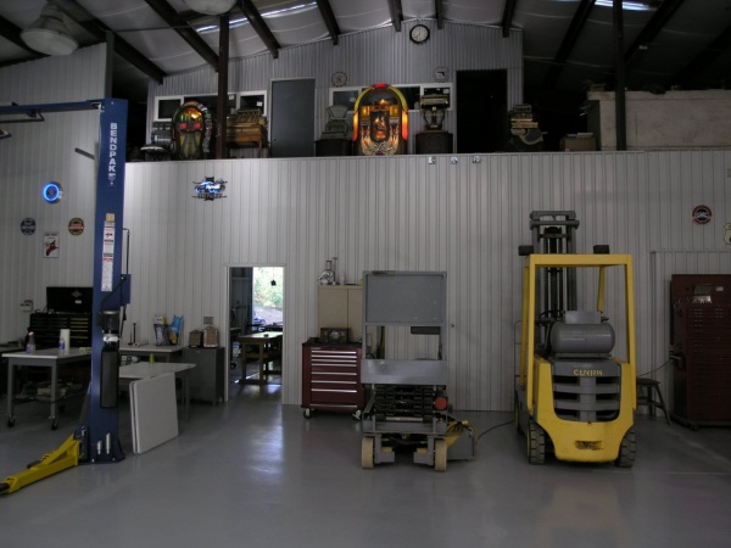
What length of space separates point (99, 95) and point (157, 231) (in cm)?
249

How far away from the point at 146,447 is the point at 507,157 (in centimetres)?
577

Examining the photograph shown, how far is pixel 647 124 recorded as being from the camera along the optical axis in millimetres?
6867

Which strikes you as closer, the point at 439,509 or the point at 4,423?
the point at 439,509

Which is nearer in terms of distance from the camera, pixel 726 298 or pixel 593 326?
pixel 593 326

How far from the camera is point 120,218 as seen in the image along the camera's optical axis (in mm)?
4656

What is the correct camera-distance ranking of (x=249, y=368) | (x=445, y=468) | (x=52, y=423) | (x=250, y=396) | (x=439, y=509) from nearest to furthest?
(x=439, y=509) < (x=445, y=468) < (x=52, y=423) < (x=250, y=396) < (x=249, y=368)

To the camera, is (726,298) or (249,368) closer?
(726,298)

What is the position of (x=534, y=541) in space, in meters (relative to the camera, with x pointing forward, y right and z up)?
(3.17, 1.10, -1.75)

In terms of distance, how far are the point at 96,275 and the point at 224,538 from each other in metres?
2.71

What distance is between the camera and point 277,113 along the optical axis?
361 inches

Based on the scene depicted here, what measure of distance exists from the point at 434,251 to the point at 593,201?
2.30 meters

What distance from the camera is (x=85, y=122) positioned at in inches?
311

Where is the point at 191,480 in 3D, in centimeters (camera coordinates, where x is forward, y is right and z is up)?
(417, -149, -177)

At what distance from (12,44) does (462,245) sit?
7.58 metres

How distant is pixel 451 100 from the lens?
8.84 meters

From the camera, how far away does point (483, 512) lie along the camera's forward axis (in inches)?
142

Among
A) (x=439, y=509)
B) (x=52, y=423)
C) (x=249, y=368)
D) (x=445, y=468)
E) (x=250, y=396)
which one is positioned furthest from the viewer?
(x=249, y=368)

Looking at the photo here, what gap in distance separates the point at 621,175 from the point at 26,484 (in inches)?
297

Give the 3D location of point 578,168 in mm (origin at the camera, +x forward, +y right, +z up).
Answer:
(6770, 2965, 1470)

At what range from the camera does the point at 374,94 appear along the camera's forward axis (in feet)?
26.1

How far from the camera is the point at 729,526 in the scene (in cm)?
339

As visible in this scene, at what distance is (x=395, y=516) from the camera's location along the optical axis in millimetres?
3512
